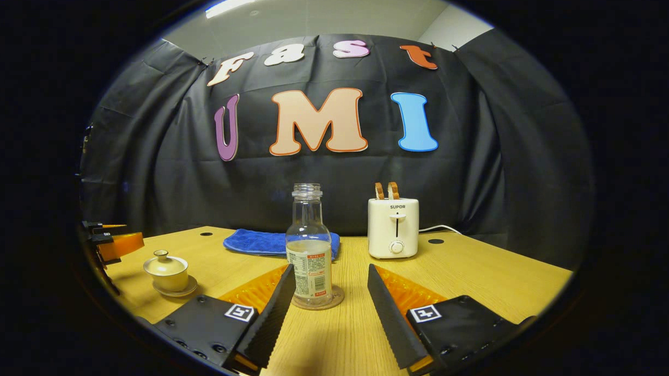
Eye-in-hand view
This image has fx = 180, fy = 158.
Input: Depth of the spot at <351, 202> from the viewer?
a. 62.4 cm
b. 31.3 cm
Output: a.
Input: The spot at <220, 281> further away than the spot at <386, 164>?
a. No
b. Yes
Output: a.
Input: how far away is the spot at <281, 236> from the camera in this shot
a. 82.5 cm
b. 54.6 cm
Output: b.
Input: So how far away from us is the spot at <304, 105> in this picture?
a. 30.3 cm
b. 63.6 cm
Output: b.
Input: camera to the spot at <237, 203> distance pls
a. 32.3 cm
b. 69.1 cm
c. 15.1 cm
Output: b.
